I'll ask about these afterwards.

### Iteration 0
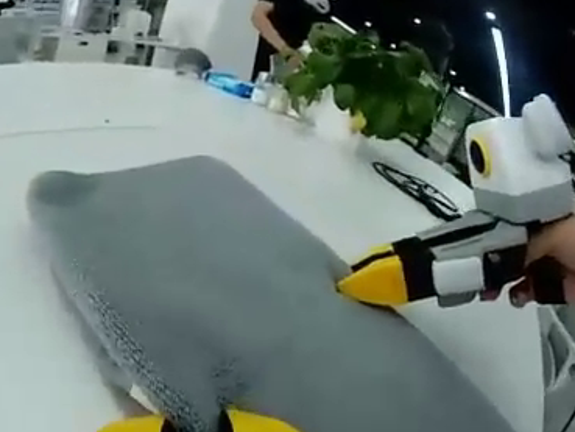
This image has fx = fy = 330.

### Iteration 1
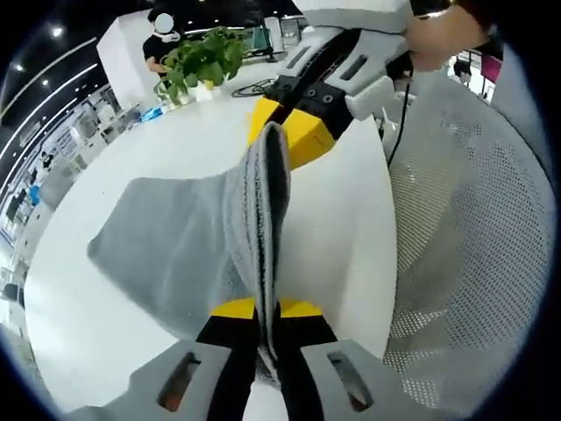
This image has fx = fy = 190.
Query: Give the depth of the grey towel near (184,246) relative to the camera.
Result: That's 175 mm.
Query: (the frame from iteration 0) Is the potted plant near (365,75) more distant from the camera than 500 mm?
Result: yes
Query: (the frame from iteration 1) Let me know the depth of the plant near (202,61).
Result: Its depth is about 436 mm.
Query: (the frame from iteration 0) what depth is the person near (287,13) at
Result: Looks like 1415 mm.
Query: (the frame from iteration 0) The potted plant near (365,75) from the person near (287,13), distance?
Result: Estimated: 1060 mm.
